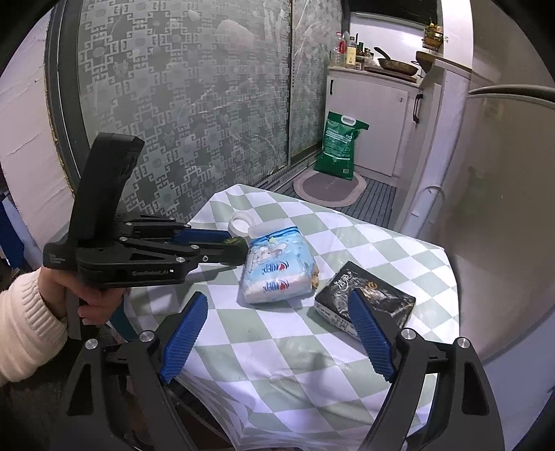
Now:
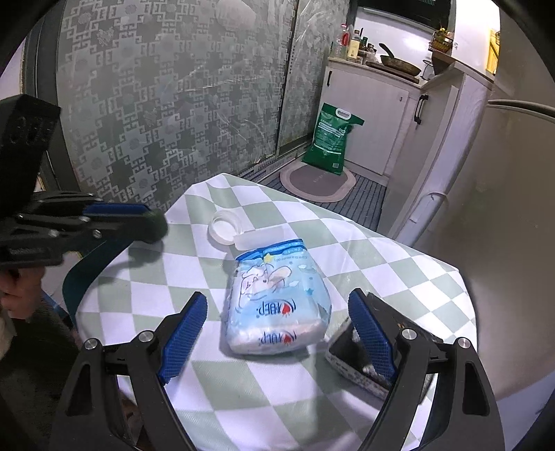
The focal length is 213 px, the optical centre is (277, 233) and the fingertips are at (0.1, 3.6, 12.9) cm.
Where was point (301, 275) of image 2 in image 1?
[294, 246]
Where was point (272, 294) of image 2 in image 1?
[273, 259]
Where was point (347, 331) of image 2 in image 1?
[328, 286]
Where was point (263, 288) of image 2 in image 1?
[267, 257]
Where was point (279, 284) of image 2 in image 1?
[278, 253]
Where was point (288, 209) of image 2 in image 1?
[289, 208]
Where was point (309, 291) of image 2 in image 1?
[298, 255]
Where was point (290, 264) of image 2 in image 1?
[286, 241]
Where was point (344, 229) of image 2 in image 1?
[334, 219]
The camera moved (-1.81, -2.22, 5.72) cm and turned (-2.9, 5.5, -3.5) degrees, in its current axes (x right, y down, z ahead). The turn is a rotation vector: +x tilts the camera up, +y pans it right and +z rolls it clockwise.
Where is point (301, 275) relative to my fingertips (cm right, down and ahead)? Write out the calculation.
Same point in image 1: (294, 246)
Lens distortion: small
With the camera's turn undone = (294, 246) rotated by (2.9, -5.5, 3.5) degrees = (273, 236)
Shift in y = 236 - 275 = -39 px
Pixels from centre = 236 - 233 = 3 px
Depth = (focal length × move down - pixels from centre × move ahead) / shift = (213 × (-2.22) - 3 × 5.72) / (-39) = (-472.86 - 17.16) / (-39) = -490.02 / (-39) = 12.6 cm
Right of the camera = (x - centre x) × depth / focal length = (301 - 277) × 12.6 / 213 = 1.4 cm
Down from the camera = (y - centre y) × depth / focal length = (275 - 233) × 12.6 / 213 = 2.5 cm
From the fingertips = (right, down, depth) - fingertips = (1.4, 2.5, 12.6) - (0.1, 3.6, 12.9) = (1.3, -1.1, -0.3) cm
Between the fingers? maybe
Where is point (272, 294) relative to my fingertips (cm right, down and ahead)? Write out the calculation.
Same point in image 1: (273, 259)
Lens distortion: small
With the camera's turn undone = (273, 259) rotated by (2.9, -5.5, 3.5) degrees = (251, 247)
Shift in y = 247 - 294 = -47 px
Pixels from centre = 247 - 233 = 14 px
Depth = (focal length × move down - pixels from centre × move ahead) / shift = (213 × (-2.22) - 14 × 5.72) / (-47) = (-472.86 - 80.08) / (-47) = -552.94 / (-47) = 11.8 cm
Right of the camera = (x - centre x) × depth / focal length = (272 - 277) × 11.8 / 213 = -0.3 cm
Down from the camera = (y - centre y) × depth / focal length = (294 - 233) × 11.8 / 213 = 3.4 cm
From the fingertips = (right, down, depth) - fingertips = (-0.3, 3.4, 11.8) - (0.1, 3.6, 12.9) = (-0.4, -0.2, -1.1) cm
Between the fingers? yes
